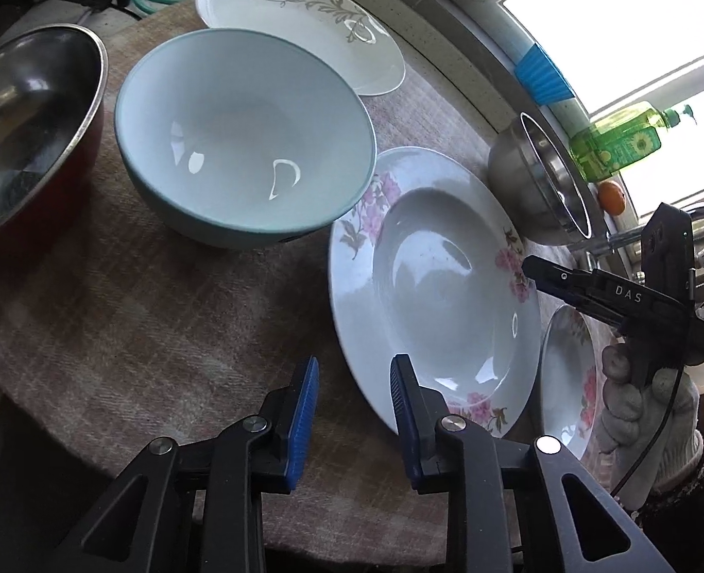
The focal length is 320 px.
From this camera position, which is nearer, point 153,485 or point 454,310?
point 153,485

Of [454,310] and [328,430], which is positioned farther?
[454,310]

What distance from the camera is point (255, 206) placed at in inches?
4.95

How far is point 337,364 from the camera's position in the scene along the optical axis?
0.16 metres

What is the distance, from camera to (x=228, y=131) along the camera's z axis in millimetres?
131

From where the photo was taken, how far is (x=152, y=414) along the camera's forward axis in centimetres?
11.0

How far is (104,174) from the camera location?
116mm

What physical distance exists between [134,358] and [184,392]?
2.7 cm

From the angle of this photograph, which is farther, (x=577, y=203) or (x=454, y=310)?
(x=577, y=203)

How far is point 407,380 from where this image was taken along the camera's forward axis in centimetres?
10.1

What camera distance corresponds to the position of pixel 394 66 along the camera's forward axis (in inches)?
8.62

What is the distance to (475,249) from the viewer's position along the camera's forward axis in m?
0.23

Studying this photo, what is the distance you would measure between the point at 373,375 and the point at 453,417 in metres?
0.07

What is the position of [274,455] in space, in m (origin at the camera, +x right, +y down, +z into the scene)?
(-0.020, 0.042, 0.070)

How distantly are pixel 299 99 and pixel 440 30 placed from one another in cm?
40.2

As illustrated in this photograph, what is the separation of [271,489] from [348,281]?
9.8 cm

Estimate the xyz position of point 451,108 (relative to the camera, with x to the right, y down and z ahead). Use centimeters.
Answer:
(11.6, -20.7, 31.5)

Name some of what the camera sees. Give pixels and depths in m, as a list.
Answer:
- checked cloth [146, 310]: 0.119 m
- small rose-patterned plate [568, 377]: 0.302 m
- large floral plate [434, 295]: 0.199 m
- pale blue bowl [244, 140]: 0.135 m
